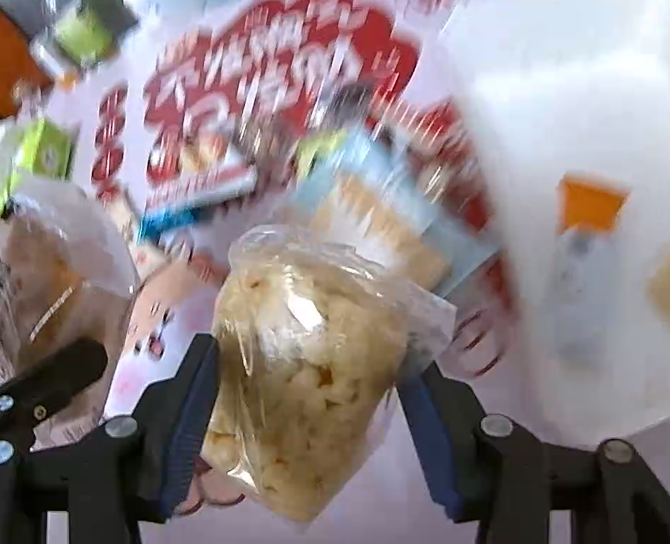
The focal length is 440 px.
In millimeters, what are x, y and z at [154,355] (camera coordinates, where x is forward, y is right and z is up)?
(348, -155, -75)

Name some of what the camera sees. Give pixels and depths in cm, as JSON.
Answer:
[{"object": "popcorn bag", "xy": [306, 366], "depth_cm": 10.9}]

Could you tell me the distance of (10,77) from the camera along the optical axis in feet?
1.977

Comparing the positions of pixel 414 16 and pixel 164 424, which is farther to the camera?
pixel 414 16

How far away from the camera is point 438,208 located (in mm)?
284

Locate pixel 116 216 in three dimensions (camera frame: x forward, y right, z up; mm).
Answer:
(414, -230, 55)

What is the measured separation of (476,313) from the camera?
287 mm

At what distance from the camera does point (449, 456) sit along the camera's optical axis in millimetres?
79

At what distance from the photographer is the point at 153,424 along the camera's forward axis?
83mm

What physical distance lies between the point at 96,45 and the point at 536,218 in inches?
26.87

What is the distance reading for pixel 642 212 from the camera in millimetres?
270

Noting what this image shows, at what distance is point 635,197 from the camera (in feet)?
0.905

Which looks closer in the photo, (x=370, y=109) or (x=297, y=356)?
(x=297, y=356)

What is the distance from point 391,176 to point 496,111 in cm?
13.2

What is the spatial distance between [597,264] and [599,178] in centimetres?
7.6

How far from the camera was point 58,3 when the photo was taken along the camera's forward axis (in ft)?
1.558

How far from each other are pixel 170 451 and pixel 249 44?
1.715 ft

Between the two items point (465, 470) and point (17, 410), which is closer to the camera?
point (465, 470)
